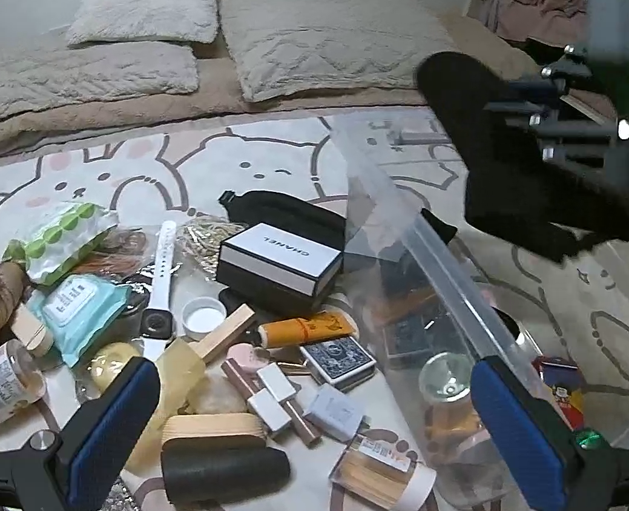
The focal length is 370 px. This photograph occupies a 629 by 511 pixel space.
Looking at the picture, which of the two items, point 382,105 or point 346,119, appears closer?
point 346,119

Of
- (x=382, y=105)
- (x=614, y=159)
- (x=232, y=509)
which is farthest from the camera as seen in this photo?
(x=382, y=105)

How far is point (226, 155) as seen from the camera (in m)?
0.647

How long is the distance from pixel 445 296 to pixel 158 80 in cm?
76.8

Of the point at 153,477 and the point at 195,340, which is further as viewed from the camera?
the point at 195,340

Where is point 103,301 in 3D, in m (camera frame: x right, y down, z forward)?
(-0.214, 0.047, 0.334)

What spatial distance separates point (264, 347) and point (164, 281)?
0.499 feet

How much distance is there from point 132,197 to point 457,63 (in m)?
0.495

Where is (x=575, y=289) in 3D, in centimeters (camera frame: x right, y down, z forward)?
(41.0, 5.4, 47.9)

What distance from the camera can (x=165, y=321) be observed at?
0.376 m

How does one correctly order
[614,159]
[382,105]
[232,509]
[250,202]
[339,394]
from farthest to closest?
[382,105] > [250,202] > [339,394] > [232,509] > [614,159]

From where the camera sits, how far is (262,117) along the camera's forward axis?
77.0cm

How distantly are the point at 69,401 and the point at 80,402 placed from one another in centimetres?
1.4

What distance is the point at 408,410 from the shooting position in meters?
0.325

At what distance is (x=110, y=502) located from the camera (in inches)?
9.03

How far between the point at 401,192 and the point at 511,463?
205mm

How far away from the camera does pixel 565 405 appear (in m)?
0.301

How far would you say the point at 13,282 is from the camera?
0.348 metres

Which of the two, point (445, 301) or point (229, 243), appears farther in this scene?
point (229, 243)

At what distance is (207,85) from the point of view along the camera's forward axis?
0.761m

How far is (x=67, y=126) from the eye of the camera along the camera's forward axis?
640 millimetres

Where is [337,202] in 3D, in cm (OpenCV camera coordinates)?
(3.6, -8.3, 57.9)

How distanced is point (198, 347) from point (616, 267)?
690mm
